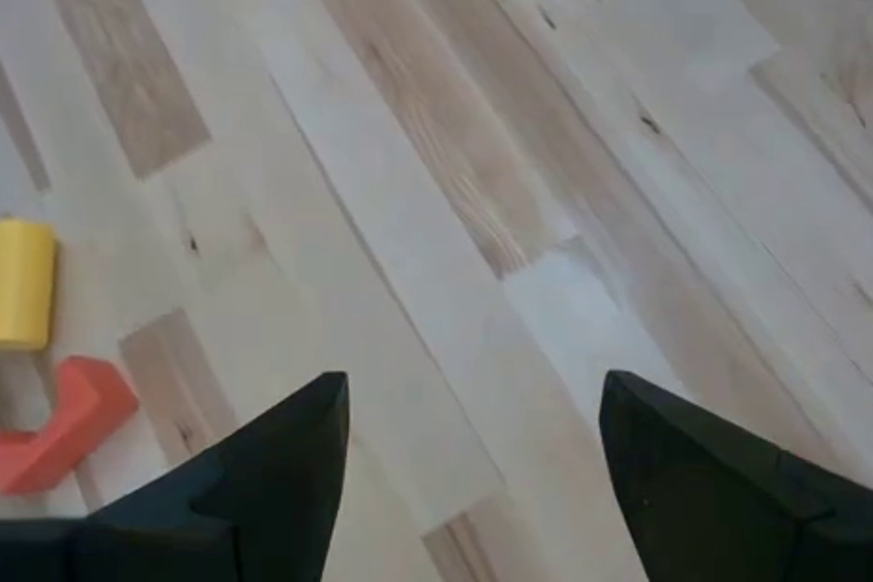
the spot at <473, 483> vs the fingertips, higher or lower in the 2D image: Lower.
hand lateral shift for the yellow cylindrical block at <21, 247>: Left by 20 cm.
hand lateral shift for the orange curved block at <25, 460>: Left by 18 cm.
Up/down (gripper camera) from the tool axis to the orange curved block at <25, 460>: Down.
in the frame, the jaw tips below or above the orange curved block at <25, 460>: Above.
